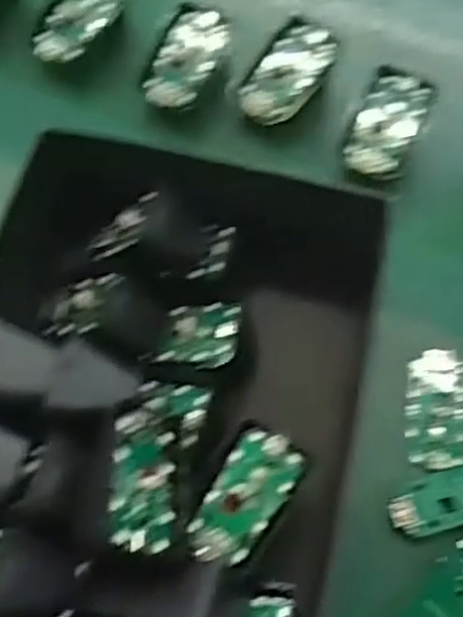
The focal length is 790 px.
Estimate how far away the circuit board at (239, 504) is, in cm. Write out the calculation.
Endpoints: (281, 433), (206, 561)
Actual size ≈ 7.0 cm
Size in pixels = √((281 − 206)² + (561 − 433)²) = 148 px
Depth = focal length × actual size ÷ size in pixels = 790 × 7.0 ÷ 148 = 37.4 cm
